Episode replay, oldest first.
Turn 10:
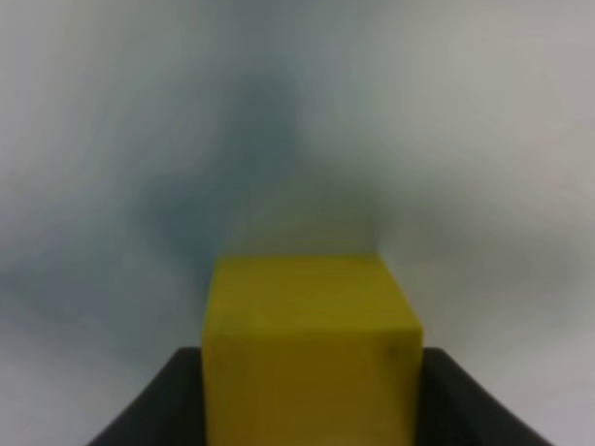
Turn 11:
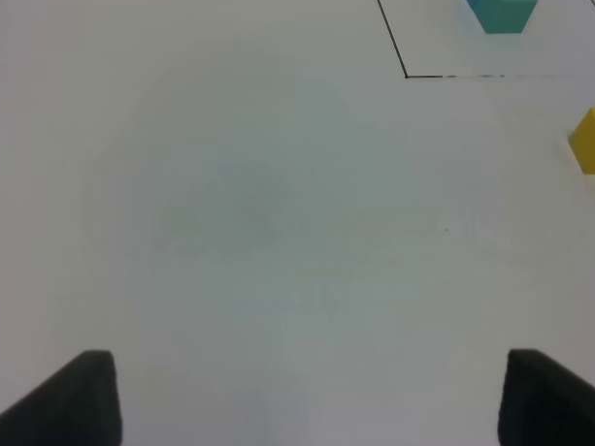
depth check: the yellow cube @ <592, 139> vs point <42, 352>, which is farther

yellow cube @ <592, 139>

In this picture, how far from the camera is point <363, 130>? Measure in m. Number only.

0.48

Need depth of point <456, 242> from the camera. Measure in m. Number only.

0.42

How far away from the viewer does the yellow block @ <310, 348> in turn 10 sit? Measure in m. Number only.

0.11

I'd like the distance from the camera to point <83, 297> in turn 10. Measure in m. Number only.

0.15

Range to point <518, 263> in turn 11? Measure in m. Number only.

0.41

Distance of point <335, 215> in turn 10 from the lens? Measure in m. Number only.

0.15

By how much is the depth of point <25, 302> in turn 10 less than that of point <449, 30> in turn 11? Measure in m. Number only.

0.42

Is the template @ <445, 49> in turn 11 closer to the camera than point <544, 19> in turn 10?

No

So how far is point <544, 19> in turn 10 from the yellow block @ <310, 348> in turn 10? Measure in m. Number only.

0.09

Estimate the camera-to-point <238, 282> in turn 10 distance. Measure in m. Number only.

0.13

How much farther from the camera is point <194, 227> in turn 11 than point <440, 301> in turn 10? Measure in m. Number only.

0.25

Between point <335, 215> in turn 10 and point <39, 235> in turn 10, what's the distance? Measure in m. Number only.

0.07

